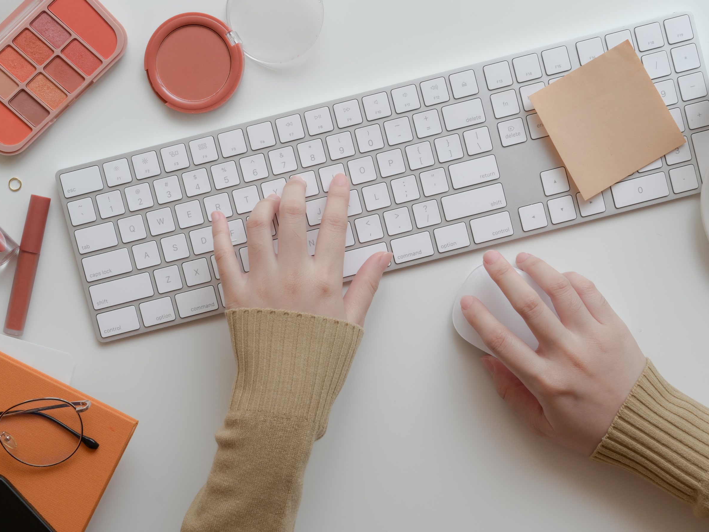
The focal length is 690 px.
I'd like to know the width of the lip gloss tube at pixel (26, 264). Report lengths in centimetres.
Approximately 1.4 centimeters
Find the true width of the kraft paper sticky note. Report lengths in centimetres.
Approximately 8.6 centimeters
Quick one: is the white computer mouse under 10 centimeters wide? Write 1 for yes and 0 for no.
1
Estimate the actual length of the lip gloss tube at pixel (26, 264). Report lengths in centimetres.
Approximately 9.2 centimeters
